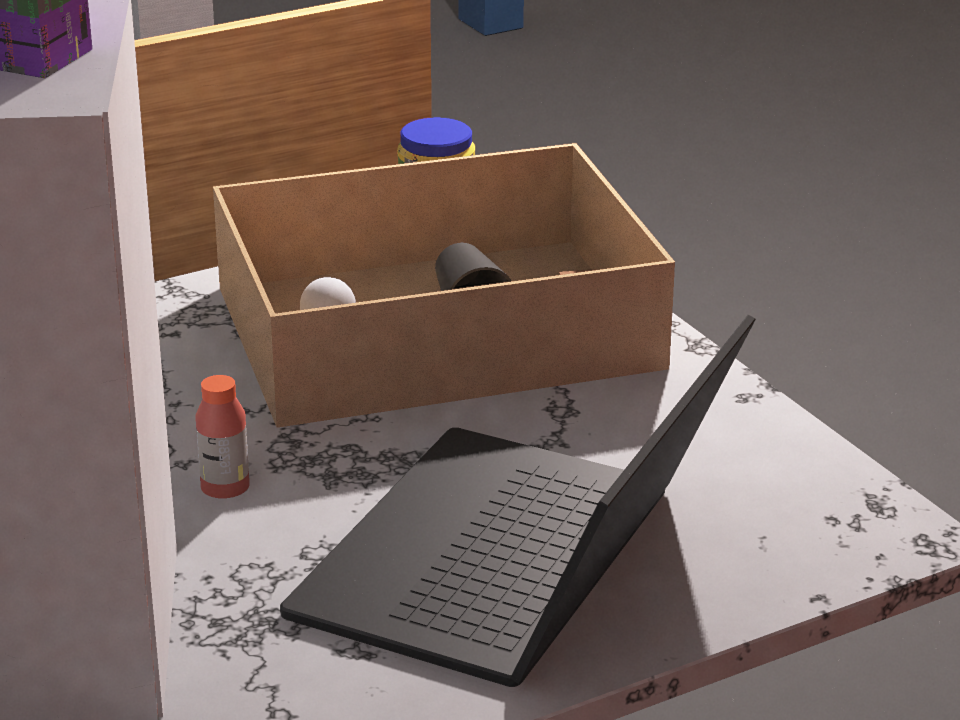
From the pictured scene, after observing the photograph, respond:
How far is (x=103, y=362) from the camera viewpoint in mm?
1490

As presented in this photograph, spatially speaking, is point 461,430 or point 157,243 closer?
point 461,430

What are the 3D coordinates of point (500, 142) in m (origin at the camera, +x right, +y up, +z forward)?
(0.042, 0.441, 4.321)

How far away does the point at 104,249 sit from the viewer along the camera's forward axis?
1.447 m

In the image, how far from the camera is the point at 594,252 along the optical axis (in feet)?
7.538

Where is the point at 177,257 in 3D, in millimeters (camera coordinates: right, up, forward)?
(-363, 123, 2560)

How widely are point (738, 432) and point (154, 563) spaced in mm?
640

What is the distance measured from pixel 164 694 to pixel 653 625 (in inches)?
15.84

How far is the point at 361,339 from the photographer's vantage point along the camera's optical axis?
79.26 inches

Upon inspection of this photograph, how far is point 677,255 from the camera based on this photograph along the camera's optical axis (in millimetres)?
3875

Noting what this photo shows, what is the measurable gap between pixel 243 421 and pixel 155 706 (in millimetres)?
340

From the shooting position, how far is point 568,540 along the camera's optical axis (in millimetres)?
1844

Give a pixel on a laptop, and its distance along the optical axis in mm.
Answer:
(494, 543), 1841 mm

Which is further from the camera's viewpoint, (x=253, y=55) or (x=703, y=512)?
(x=253, y=55)

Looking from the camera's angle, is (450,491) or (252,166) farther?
(252,166)

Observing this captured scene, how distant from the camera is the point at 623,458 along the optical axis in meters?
1.985

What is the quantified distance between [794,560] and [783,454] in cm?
17.4

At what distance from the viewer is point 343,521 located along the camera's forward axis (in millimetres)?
1893
